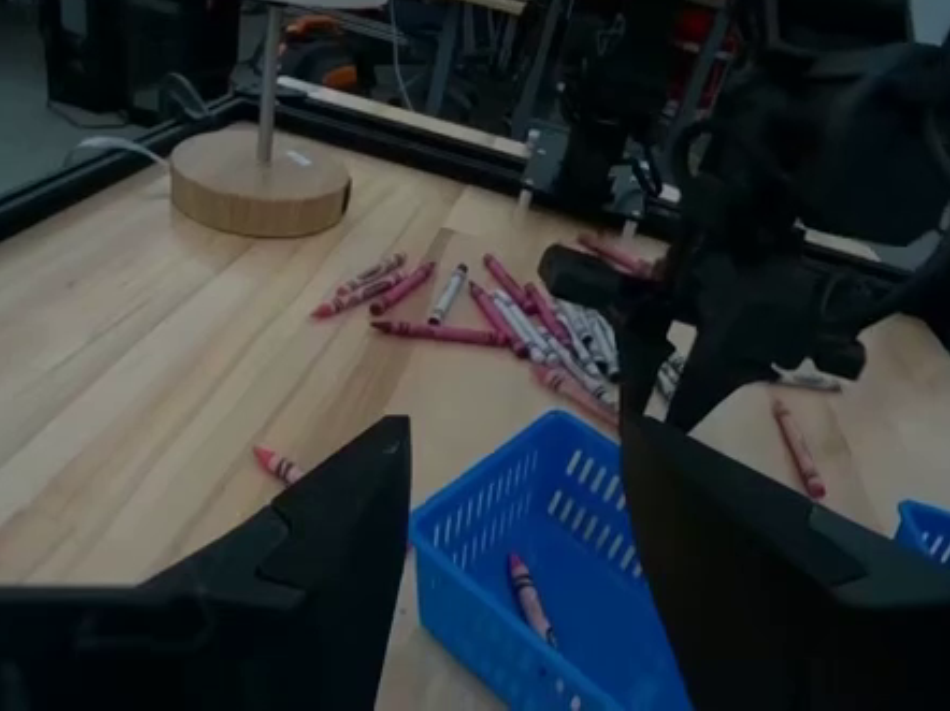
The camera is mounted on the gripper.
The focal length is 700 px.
Q1. How far is the blue basket at (534, 505) from my fingertips? Reply in plain English.
A1. My estimate: 238 millimetres.

Q2. How far do I need to slide sideways to line up with the pink crayon at (390, 299)? Reply in plain English.
A2. Maybe 63 millimetres left.

Q3. What's the remaining forward stroke to the pink crayon at (390, 299)? Reply in plain English.
A3. Estimated 367 millimetres.

